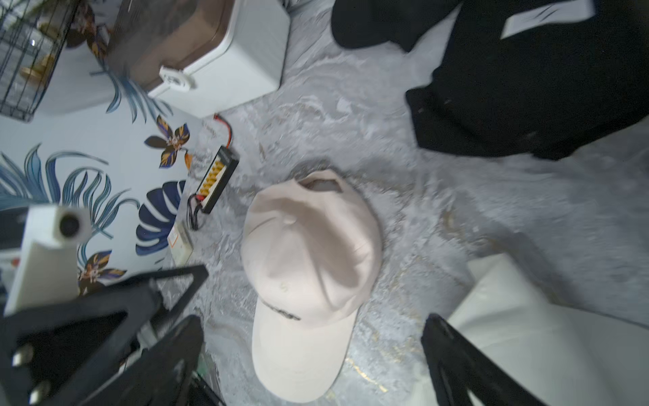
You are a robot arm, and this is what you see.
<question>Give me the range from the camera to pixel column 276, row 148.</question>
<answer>It's about 17.1 in away.</answer>
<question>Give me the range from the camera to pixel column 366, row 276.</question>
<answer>It's about 9.8 in away.</answer>
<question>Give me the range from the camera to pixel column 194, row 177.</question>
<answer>It's about 23.3 in away.</answer>
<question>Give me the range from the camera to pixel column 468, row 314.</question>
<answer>It's about 6.7 in away.</answer>
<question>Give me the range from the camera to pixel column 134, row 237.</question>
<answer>It's about 23.1 in away.</answer>
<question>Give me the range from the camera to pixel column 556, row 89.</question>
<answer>It's about 6.7 in away.</answer>
